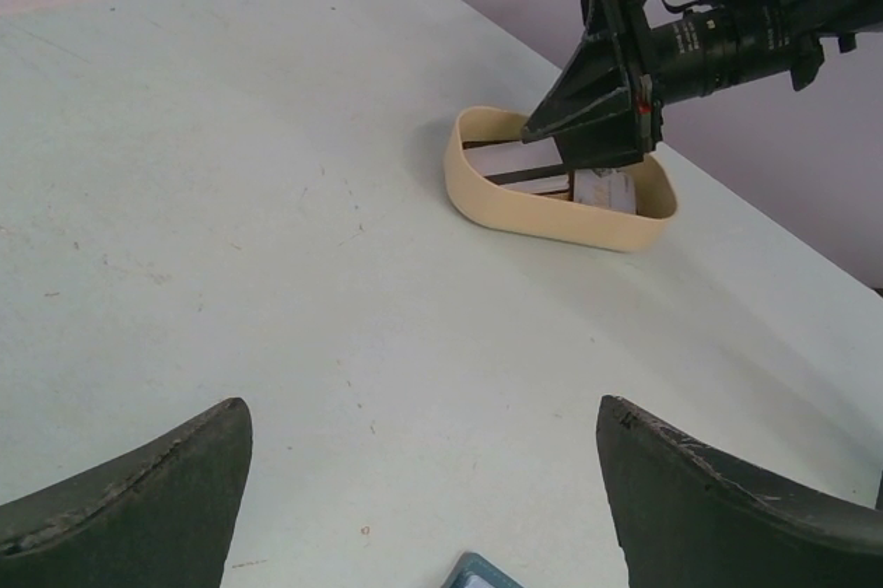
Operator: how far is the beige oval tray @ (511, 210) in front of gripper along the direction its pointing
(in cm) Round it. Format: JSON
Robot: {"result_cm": 27}
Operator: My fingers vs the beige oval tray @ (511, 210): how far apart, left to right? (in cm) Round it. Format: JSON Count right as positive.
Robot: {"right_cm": 6}
